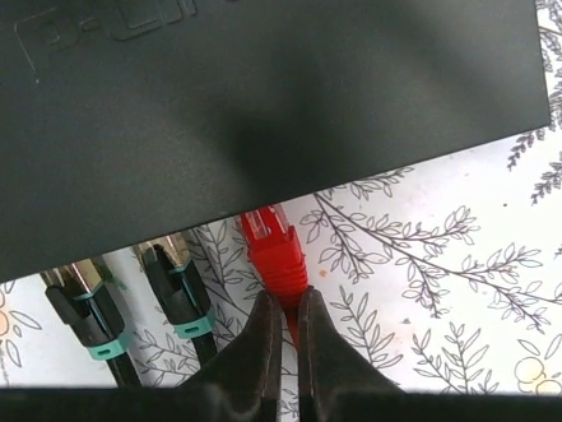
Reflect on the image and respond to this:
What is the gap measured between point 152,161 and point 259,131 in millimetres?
26

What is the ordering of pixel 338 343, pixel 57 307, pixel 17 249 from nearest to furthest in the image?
pixel 338 343 < pixel 17 249 < pixel 57 307

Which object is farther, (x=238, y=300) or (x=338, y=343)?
(x=238, y=300)

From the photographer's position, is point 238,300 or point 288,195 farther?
point 238,300

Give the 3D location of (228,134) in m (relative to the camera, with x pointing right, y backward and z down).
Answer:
(-0.012, -0.114, -0.017)

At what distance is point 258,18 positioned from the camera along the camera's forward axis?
105 mm

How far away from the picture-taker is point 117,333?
0.152 metres

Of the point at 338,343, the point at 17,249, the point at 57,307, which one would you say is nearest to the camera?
the point at 338,343

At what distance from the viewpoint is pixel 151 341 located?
0.162 metres

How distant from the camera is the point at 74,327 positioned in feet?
0.485

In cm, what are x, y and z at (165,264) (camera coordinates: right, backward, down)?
(-3.3, -14.2, 1.5)

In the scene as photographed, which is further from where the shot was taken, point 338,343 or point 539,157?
point 539,157

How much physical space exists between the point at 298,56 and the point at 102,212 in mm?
59

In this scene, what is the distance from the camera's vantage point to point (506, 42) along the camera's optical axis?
10.2 cm

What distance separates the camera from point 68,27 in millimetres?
108

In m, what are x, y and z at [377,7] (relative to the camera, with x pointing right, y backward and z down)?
(0.019, -0.102, -0.041)

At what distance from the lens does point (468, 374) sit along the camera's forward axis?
15.4 cm

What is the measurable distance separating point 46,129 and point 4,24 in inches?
0.89

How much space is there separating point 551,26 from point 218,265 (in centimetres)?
11.0

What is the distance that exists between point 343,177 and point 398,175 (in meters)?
0.031

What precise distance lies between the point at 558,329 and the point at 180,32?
5.29 inches

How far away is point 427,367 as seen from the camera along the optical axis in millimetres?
155

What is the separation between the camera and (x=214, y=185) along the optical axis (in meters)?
0.117
